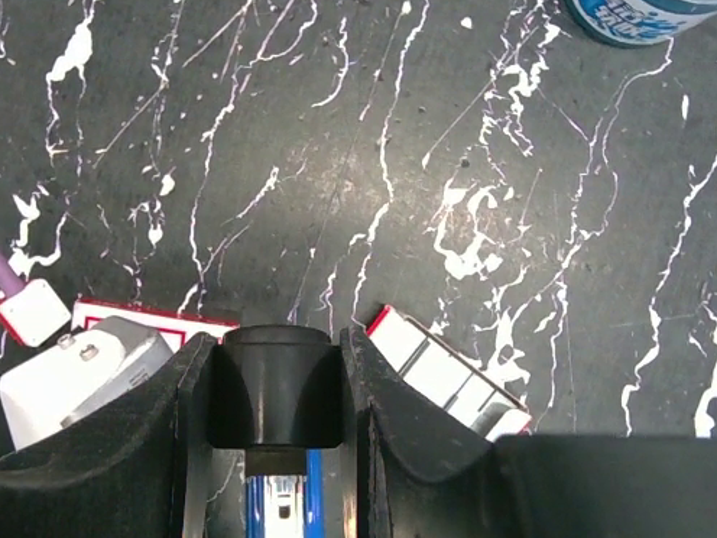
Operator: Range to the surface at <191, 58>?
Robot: About 0.264 m.
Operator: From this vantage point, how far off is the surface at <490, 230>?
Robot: About 0.280 m.
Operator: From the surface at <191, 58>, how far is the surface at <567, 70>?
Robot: About 0.162 m.
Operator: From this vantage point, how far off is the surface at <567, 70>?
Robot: About 0.278 m.
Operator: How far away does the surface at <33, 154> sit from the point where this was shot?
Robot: About 0.261 m.
